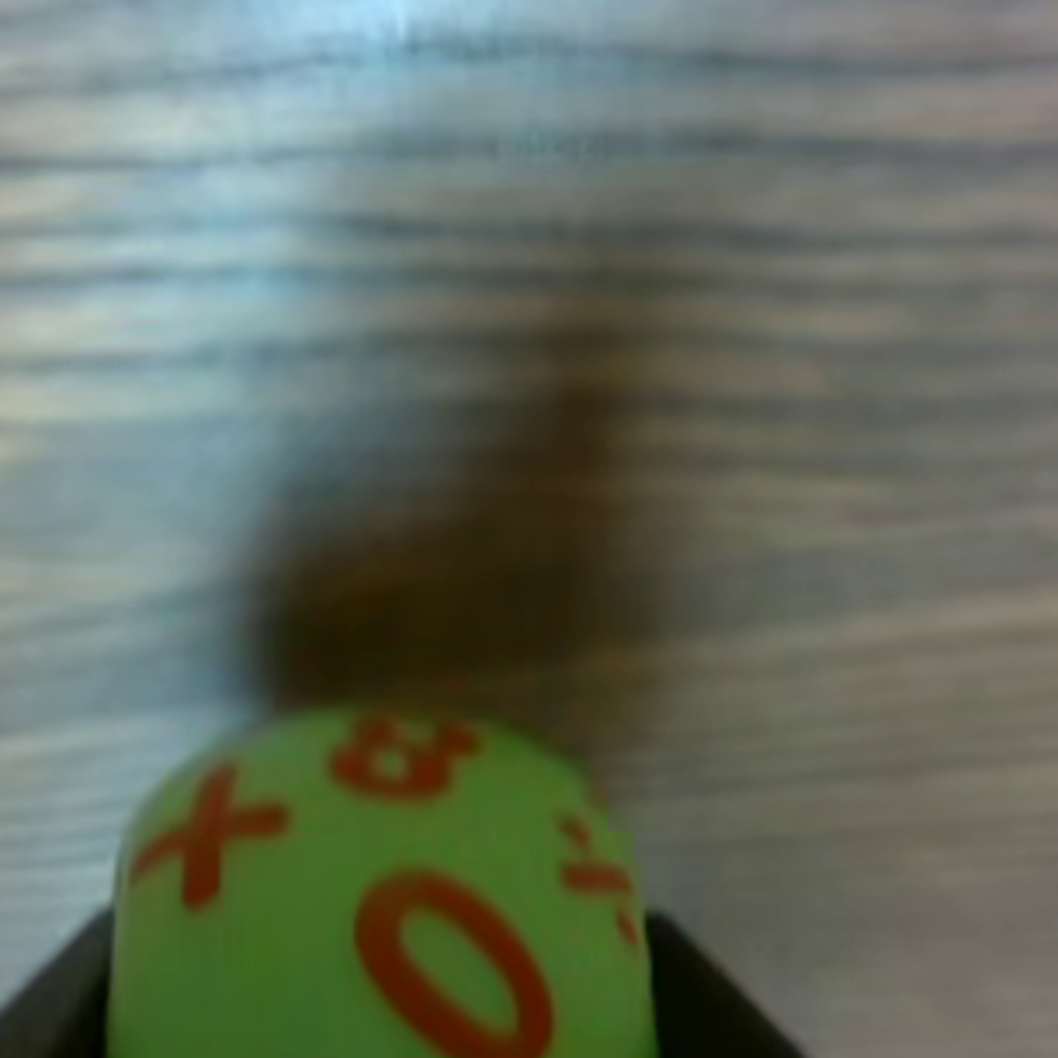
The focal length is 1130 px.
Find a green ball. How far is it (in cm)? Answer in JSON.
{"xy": [379, 1014], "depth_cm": 6.5}
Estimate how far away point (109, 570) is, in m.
0.136
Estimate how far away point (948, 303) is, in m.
0.121
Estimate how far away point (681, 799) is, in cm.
14.1
